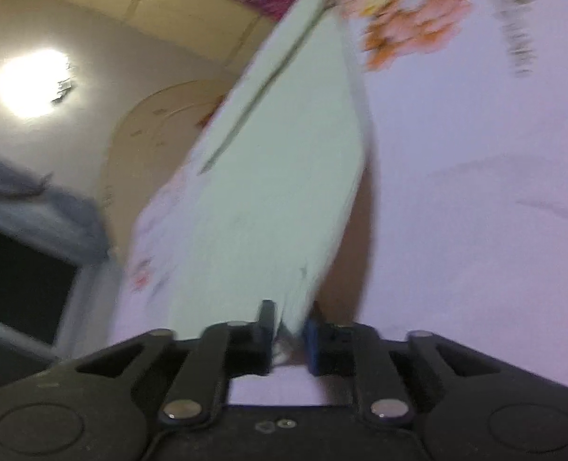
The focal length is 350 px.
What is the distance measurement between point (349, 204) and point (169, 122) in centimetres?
204.6

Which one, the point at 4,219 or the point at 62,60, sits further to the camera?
the point at 62,60

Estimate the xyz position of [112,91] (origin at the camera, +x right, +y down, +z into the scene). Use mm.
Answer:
(-1084, -875, 1928)

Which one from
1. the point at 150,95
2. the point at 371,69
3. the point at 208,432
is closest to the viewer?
the point at 208,432

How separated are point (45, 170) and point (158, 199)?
101.4cm

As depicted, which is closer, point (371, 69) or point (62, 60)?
point (371, 69)

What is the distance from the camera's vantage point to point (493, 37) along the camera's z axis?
5.10 inches

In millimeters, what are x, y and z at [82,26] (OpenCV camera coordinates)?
(-1545, -1548, 2041)

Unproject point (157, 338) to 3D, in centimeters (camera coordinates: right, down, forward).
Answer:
(-3.4, 2.9, 8.7)

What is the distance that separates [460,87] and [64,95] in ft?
7.314

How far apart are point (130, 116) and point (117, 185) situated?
0.515 m

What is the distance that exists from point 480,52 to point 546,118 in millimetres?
60

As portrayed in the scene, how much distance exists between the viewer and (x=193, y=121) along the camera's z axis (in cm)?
210.1

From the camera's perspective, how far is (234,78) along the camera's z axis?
265.6 cm

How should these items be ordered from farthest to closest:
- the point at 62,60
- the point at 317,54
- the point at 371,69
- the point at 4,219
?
the point at 62,60
the point at 4,219
the point at 317,54
the point at 371,69

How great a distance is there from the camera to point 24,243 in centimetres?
132.6

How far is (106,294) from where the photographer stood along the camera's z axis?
1436 mm

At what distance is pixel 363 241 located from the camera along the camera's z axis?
16.7 cm

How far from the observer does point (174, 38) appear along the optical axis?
245.7 cm

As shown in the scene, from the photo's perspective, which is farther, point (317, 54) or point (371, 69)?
point (317, 54)

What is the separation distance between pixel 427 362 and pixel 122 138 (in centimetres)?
198.8

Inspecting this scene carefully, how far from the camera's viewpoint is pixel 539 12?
10.5 centimetres

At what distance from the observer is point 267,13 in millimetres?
2305
